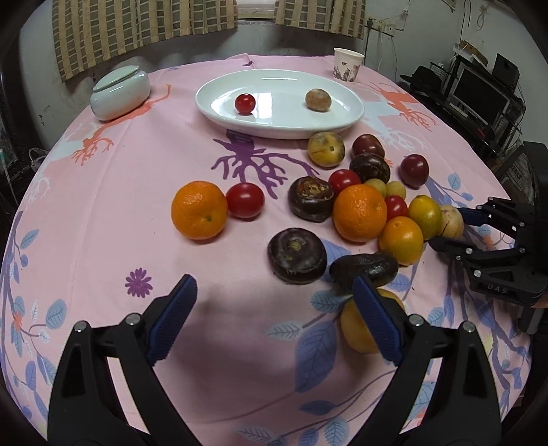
* **can see the cherry tomato:** yes
* **the paper cup located at (347, 64) depth (from camera):** 0.358m
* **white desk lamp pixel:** no white desk lamp in this image
* **the dark oblong fruit located at (364, 268) z-depth:** 0.119m
* **depth of pixel (178, 248):** 0.159m
* **the pale lidded ceramic jar located at (120, 93) distance to camera:** 0.259m
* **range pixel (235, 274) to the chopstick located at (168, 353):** not in view
